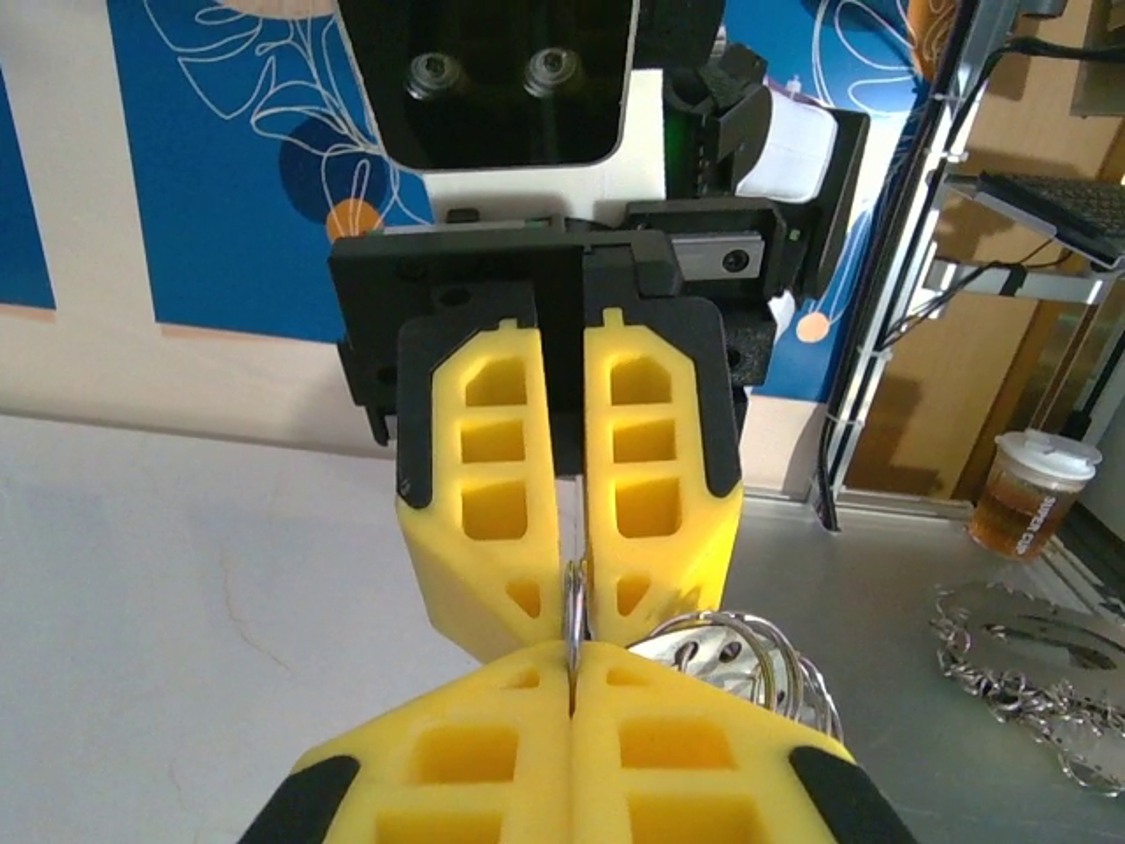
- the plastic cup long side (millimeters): 142
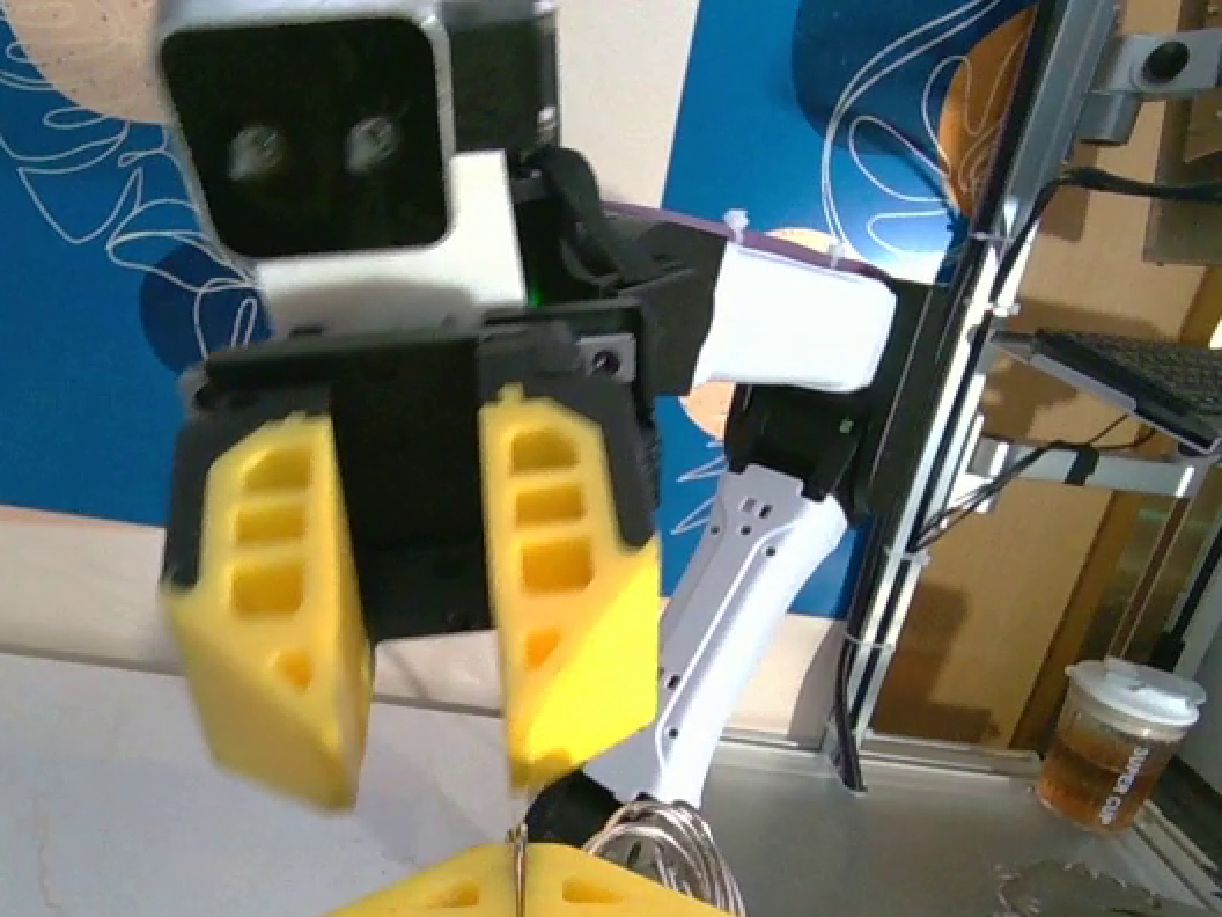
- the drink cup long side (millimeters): 143
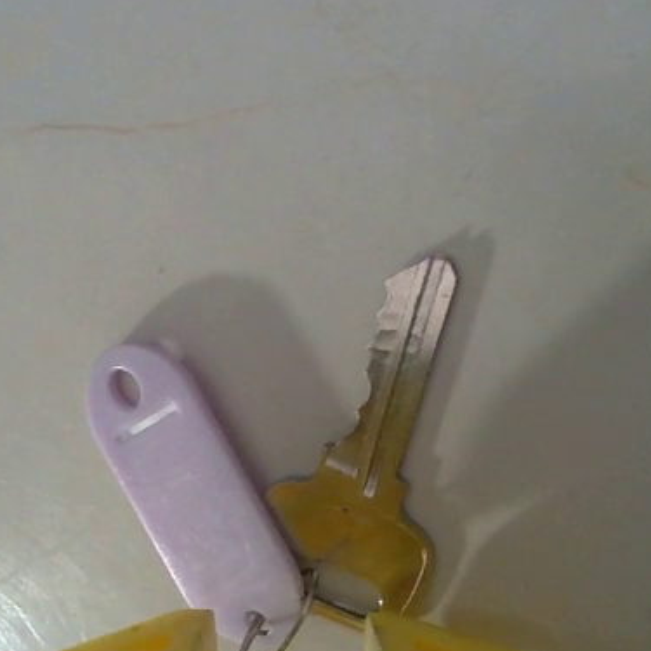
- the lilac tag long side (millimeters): 50
